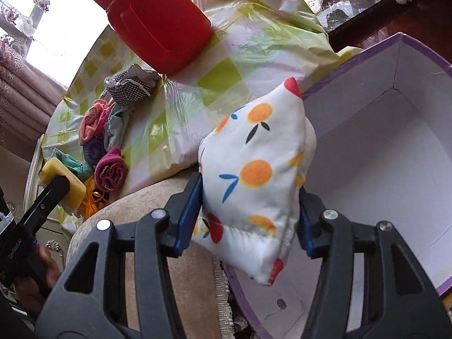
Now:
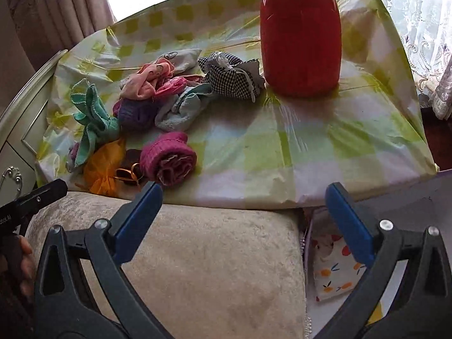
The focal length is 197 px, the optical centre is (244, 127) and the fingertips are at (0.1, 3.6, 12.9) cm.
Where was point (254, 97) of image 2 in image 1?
[148, 91]
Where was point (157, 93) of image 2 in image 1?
[95, 129]
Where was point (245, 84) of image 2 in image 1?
[136, 87]
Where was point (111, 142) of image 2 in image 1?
[87, 180]
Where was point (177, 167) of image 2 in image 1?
[113, 174]
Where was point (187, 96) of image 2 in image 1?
[109, 120]
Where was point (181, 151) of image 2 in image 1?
[109, 161]
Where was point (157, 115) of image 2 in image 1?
[104, 144]
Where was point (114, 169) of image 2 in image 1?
[91, 196]
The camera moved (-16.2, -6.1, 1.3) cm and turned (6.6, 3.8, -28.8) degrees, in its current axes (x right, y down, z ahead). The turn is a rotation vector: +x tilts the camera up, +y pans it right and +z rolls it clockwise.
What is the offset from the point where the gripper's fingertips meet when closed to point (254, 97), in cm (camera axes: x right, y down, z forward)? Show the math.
Same point in image 1: (148, 91)
Lens distortion: too large to triangulate
Depth by eye ~ 29.7 cm
Right of the camera = (x - centre x) * depth / focal length = (254 - 244) * 29.7 / 197 = 1.5 cm
Down from the camera = (y - centre y) * depth / focal length = (97 - 127) * 29.7 / 197 = -4.5 cm
From the fingertips = (right, down, depth) - fingertips = (1.5, -4.5, 29.7) - (0.1, 3.6, 12.9) = (1.4, -8.1, 16.8) cm
Between the fingers? no
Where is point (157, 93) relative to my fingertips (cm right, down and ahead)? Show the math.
Same point in image 1: (95, 129)
Lens distortion: too large to triangulate
Depth by eye ~ 29.4 cm
Right of the camera ~ -14.1 cm
Down from the camera ~ -5.5 cm
From the fingertips = (right, down, depth) - fingertips = (-14.1, -5.5, 29.4) - (0.1, 3.6, 12.9) = (-14.2, -9.1, 16.5) cm
Between the fingers? no
